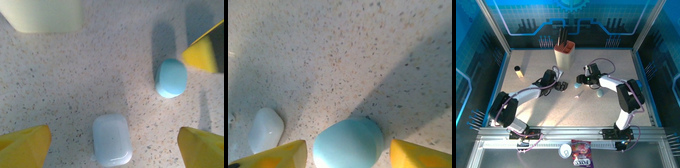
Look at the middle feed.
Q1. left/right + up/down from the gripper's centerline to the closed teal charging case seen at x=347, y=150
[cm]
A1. Left 0.0 centimeters / down 1.3 centimeters.

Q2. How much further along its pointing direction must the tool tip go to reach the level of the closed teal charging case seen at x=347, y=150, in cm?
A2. 1.0 centimeters.

